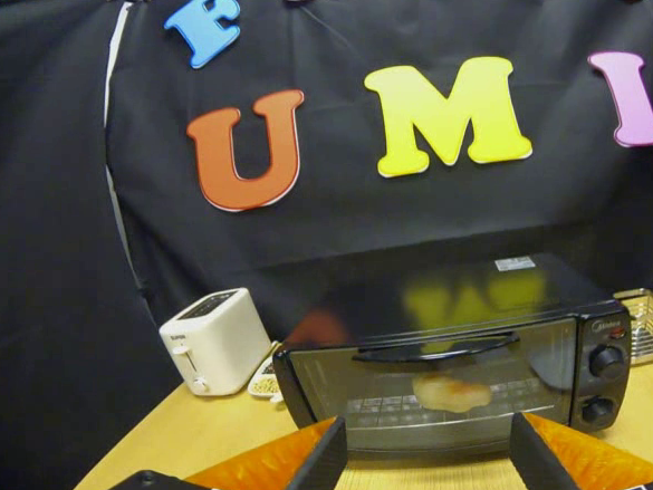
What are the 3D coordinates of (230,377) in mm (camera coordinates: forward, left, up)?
(546, 173, -241)

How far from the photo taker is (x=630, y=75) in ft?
1.58

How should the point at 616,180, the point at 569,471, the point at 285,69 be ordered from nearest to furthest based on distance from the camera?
the point at 569,471, the point at 616,180, the point at 285,69

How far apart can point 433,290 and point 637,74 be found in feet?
2.42

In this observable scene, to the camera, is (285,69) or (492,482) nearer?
(492,482)

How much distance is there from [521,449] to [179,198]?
89.3 cm

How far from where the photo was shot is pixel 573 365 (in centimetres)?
22.7

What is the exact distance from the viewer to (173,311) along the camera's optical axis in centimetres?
90.2

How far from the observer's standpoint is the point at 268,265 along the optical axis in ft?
2.64

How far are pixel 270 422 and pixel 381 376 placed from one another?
27.0 centimetres

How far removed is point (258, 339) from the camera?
66.8cm

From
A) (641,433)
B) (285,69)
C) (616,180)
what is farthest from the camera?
(285,69)

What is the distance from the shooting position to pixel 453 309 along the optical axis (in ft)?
1.01

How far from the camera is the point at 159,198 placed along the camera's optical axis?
0.84 metres

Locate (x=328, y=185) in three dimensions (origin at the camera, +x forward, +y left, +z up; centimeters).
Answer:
(73.9, -0.1, 13.9)

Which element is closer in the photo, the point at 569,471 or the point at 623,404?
the point at 569,471

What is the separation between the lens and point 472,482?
254 millimetres

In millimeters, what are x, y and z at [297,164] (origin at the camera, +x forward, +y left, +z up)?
(752, 69, 194)

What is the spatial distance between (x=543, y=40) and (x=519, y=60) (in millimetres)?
92

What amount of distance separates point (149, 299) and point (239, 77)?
668 millimetres

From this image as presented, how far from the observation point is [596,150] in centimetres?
54.5

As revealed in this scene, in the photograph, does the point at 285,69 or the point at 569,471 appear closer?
the point at 569,471

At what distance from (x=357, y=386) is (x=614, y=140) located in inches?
28.30
